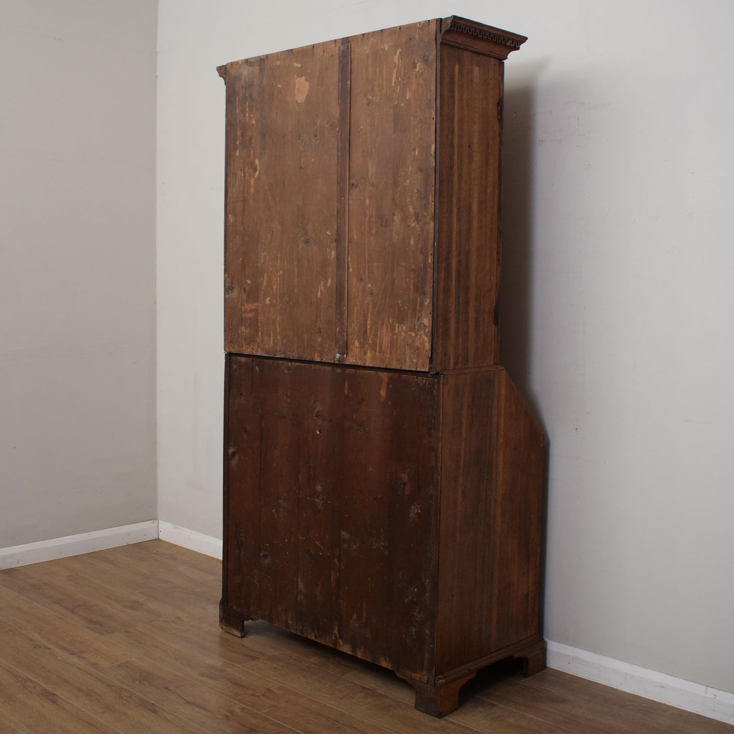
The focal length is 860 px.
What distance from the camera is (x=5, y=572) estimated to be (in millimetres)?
3584

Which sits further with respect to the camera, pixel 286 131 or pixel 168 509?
pixel 168 509

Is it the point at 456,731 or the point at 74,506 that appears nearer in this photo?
the point at 456,731

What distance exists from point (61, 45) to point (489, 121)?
222 cm

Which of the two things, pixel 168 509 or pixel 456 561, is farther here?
pixel 168 509

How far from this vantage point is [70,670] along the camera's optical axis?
2.65 metres

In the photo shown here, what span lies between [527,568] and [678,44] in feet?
5.26

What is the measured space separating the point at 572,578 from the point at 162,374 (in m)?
2.25

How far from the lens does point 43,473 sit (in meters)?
3.76

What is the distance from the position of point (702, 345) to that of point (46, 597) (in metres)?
2.52

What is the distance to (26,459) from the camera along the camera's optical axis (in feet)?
12.2

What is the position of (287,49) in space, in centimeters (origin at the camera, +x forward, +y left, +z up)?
(349, 32, 129)

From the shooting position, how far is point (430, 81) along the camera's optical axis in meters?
2.31

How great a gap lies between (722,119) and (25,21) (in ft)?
9.28

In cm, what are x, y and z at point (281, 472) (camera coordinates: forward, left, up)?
(277, 28, -34)

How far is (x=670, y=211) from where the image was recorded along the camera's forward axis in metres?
2.46

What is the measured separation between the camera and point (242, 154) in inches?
111

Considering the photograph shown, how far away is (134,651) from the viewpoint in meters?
2.80

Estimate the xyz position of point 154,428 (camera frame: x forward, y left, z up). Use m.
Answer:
(4.17, 1.03, -0.30)

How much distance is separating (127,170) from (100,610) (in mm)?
2006

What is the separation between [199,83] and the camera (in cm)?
387
